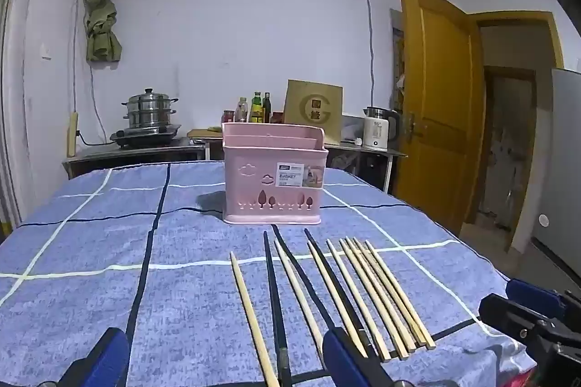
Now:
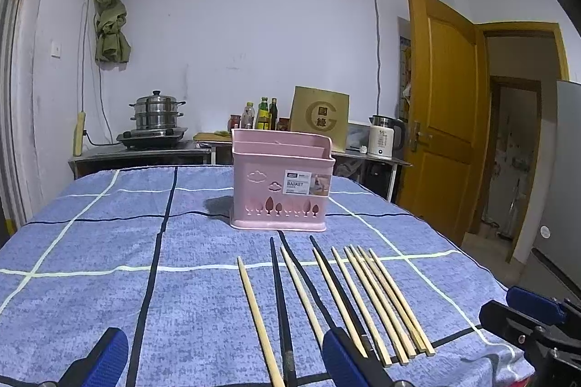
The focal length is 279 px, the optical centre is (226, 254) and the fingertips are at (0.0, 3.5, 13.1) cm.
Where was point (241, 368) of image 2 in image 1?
[233, 366]
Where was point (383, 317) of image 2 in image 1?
[381, 311]
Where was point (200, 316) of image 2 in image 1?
[191, 313]
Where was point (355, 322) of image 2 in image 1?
[352, 316]
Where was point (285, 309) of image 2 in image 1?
[279, 304]
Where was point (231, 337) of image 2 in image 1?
[224, 334]
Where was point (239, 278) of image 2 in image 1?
[232, 274]
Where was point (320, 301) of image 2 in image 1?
[316, 295]
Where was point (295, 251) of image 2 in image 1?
[290, 244]
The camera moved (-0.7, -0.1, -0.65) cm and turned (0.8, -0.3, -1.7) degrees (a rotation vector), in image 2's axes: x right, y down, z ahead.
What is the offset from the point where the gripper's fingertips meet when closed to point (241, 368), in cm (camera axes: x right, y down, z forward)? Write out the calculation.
Match in image 1: (233, 366)
Lens distortion: small
With the camera's turn undone = (233, 366) rotated by (-0.8, 0.3, 1.7) degrees = (231, 371)
Disparity in x = 231 − 241 = -10 px
Pixels from centre = 231 − 226 = 5 px
Depth = (focal length × move right − pixels from centre × move ahead) / disparity = (279 × (-0.7) − 5 × (-0.65)) / (-10) = (-195.3 − (-3.25)) / (-10) = -192.05 / (-10) = 19.2 cm
Right of the camera ≈ 1.1 cm
Down from the camera ≈ 8.3 cm
Offset = (right, down, depth) − fingertips = (1.1, 8.3, 19.2) − (0.0, 3.5, 13.1) = (1.1, 4.8, 6.1) cm
Would closing now pinch that exact spot? no
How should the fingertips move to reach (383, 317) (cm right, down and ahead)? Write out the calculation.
Match in image 1: (381, 311)
Lens distortion: too large to triangulate
Depth by eye ≈ 23.0 cm
Right of the camera ≈ 14.9 cm
Down from the camera ≈ 6.0 cm
Offset = (right, down, depth) − fingertips = (14.9, 6.0, 23.0) − (0.0, 3.5, 13.1) = (14.9, 2.5, 9.9) cm
Would closing now pinch that exact spot? no
